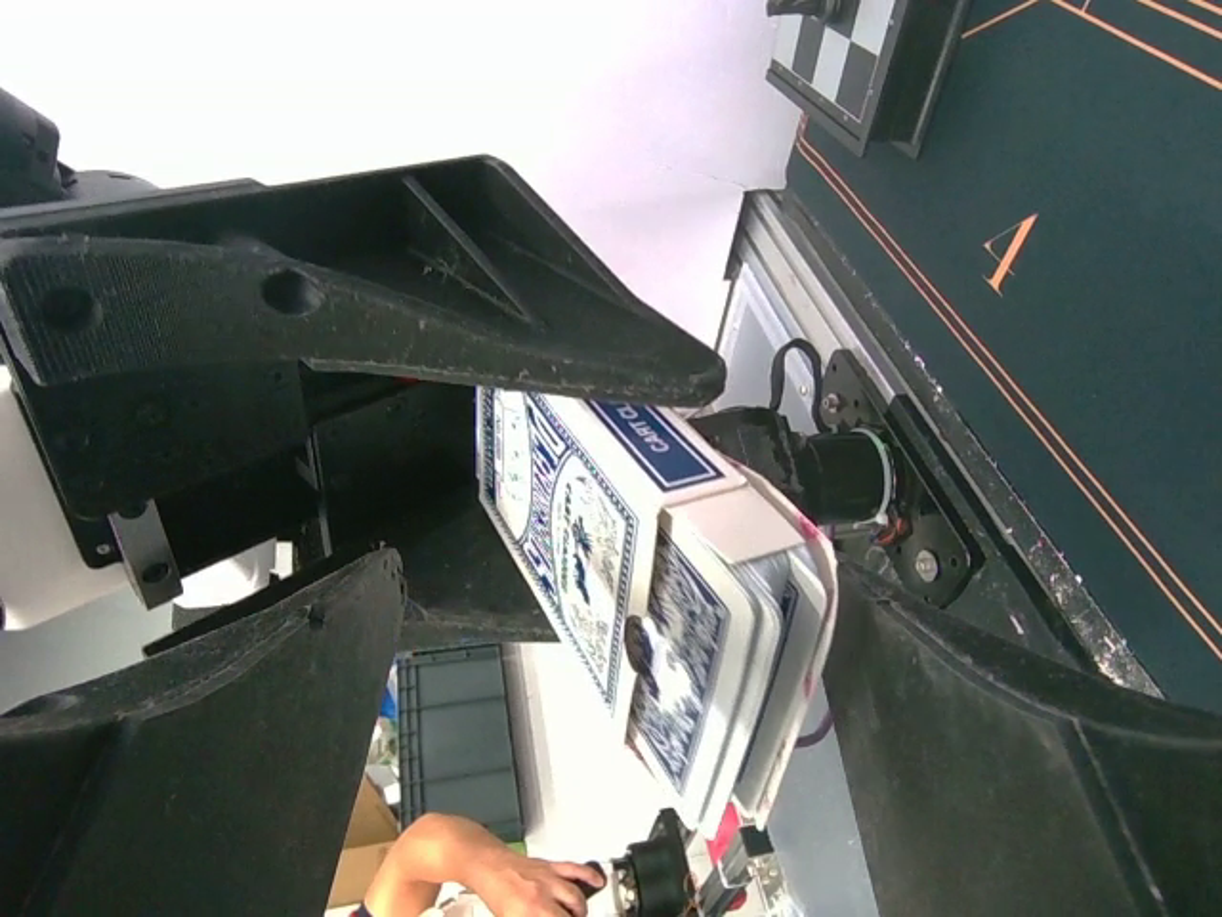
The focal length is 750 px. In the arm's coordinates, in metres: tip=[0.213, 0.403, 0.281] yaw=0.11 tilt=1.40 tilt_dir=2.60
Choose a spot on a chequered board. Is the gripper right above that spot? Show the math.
Chequered board: pixel (833, 58)
Where the gripper would land: (604, 565)
Gap right in the picture ≈ -0.327 m (as if seen from straight overhead; perspective puts the point's pixel right of the landing spot)
Gap up in the picture ≈ 0.197 m
Picture right, in the arm's axes = (cos(yaw), sin(yaw)) = (cos(0.11), sin(0.11)) = (0.994, 0.110)
Picture up, in the arm's axes = (-sin(yaw), cos(yaw)) = (-0.110, 0.994)
Move = gap right × picture right + gap up × picture up = -0.327 × (0.994, 0.110) + 0.197 × (-0.110, 0.994) = (-0.347, 0.160) m
New position = tip + move = (0.213, 0.403) + (-0.347, 0.160) = (-0.134, 0.563) m
Length of the move = √((-0.347)² + 0.160²) = 0.382 m
Lined up (within 0.02 m)? 0.382 ≥ 0.02, so no
